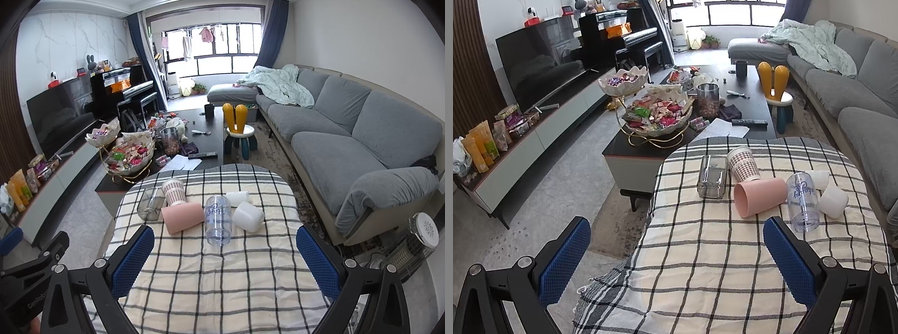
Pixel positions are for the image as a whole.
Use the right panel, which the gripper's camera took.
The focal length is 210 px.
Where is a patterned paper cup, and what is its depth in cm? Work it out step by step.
Pixel: (744, 163)
Edges: (729, 170), (754, 160)
Size in the image = √((754 - 729)² + (170 - 160)²) = 27 px
Real size ≈ 6.4 cm
Distance = focal length · real size / size in the image = 210 · 6.4 / 27 = 49.8 cm
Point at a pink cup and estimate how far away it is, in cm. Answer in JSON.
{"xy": [759, 197], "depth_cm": 38.7}
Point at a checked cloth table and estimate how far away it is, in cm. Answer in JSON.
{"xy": [713, 268], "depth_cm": 34.5}
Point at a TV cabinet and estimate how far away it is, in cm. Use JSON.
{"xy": [519, 148], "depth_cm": 113.0}
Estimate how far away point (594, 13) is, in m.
1.799
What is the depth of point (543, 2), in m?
1.295
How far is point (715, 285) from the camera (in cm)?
31.8
